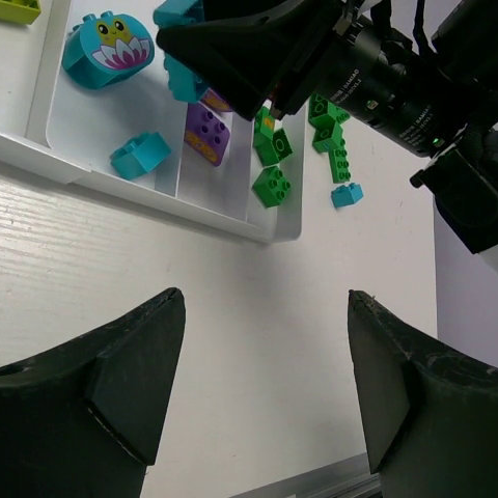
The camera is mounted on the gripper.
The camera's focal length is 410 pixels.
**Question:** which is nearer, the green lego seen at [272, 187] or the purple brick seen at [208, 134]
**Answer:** Closer: the purple brick

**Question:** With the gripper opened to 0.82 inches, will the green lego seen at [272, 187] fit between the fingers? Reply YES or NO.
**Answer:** NO.

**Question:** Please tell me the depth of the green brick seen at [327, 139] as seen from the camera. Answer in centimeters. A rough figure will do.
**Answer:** That's 53 centimeters.

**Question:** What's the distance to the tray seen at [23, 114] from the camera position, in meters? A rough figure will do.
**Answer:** About 0.27 meters from the camera.

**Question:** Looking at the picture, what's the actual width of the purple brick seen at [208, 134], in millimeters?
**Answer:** I'd say 47 millimeters.

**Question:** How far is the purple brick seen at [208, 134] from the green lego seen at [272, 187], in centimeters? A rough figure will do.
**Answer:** Just about 9 centimeters.

